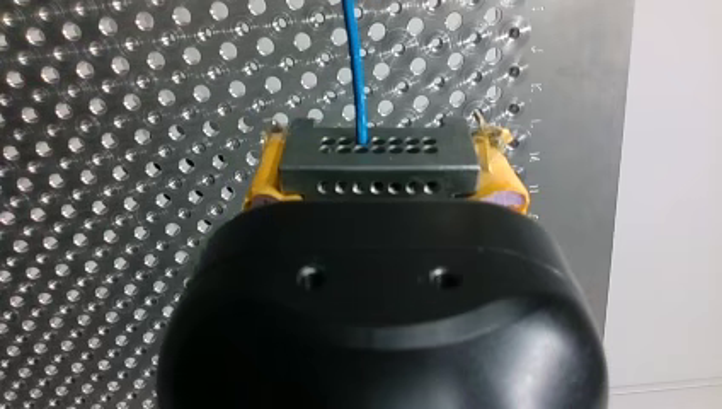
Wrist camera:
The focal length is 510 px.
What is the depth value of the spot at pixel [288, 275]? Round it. 8 centimetres
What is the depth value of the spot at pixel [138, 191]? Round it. 31 centimetres
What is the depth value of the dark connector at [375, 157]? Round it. 12 centimetres
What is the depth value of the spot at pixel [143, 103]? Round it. 29 centimetres
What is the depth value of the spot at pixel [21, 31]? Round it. 27 centimetres
